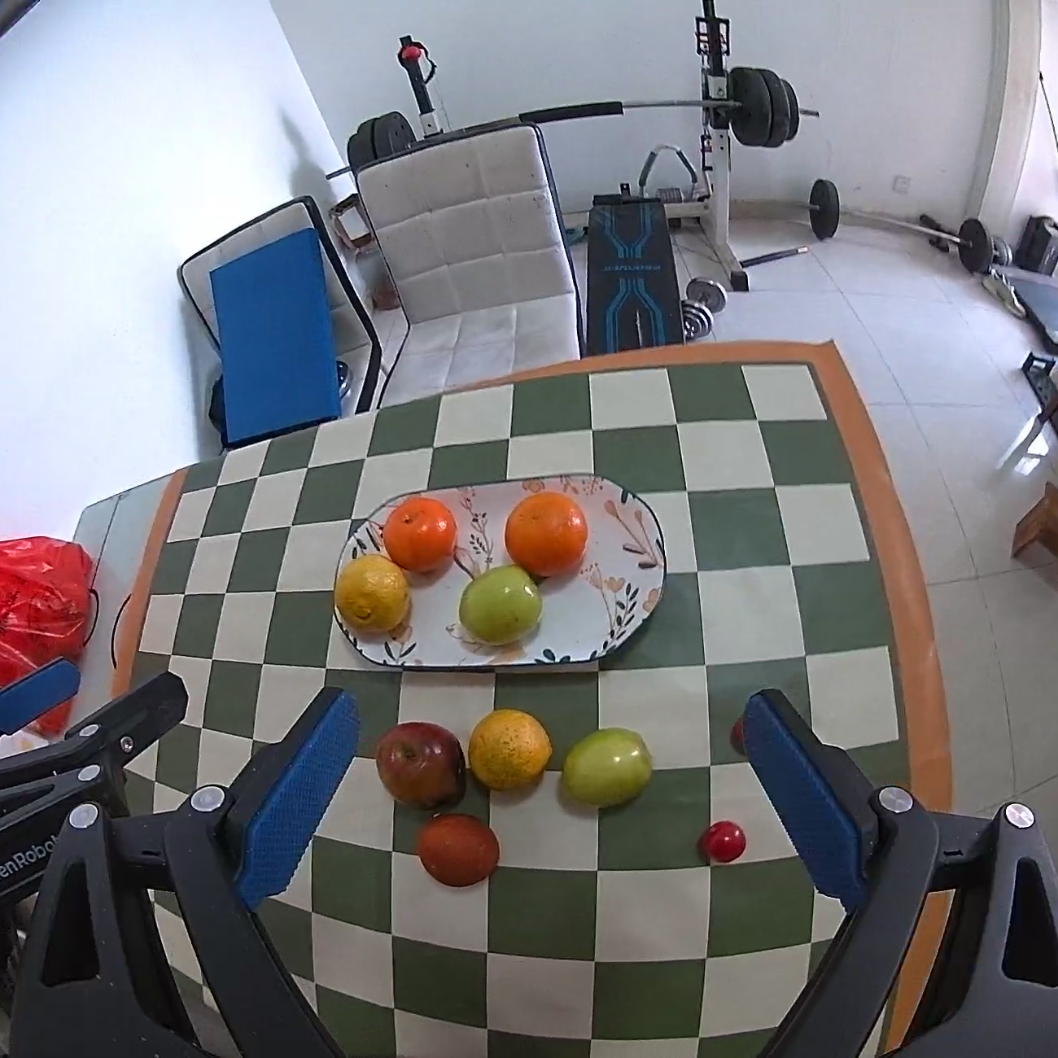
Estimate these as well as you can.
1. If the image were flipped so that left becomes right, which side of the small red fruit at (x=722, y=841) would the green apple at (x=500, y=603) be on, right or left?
right
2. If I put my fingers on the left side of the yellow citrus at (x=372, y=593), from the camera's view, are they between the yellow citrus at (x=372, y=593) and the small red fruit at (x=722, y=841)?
no
